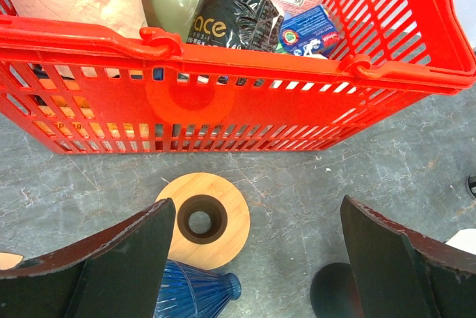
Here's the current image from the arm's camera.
Prompt: Side of the blue cone with respect to the end effector: left or right?
Options: right | left
Response: left

Prompt: Relative to my fingertips, how far to the side is the basket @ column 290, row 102?
Options: left by 1.2 inches | right by 1.2 inches
Response: right by 1.2 inches

Prompt: How much further along its pointing direction must the tool tip go to reach the level of the blue cone?
Response: 0.4 inches

Prompt: After a 10 inches push forward along its pointing axis, is the end effector still shy of the basket?
Options: Yes | No
Response: No

